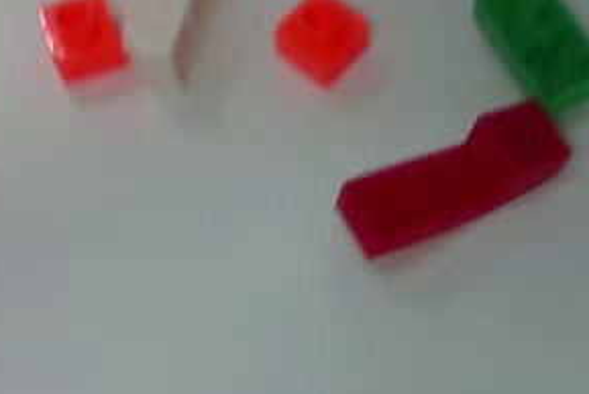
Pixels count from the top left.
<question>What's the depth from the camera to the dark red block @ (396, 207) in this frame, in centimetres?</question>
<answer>That's 24.8 cm.</answer>
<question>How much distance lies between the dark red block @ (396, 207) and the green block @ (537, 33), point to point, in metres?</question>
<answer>~0.050 m</answer>
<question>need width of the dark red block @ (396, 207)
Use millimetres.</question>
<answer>I'd put it at 15 mm.</answer>
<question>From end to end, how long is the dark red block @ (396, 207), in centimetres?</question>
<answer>Probably 4.7 cm.</answer>
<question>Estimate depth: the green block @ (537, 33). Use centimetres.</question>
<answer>That's 26.1 cm.</answer>
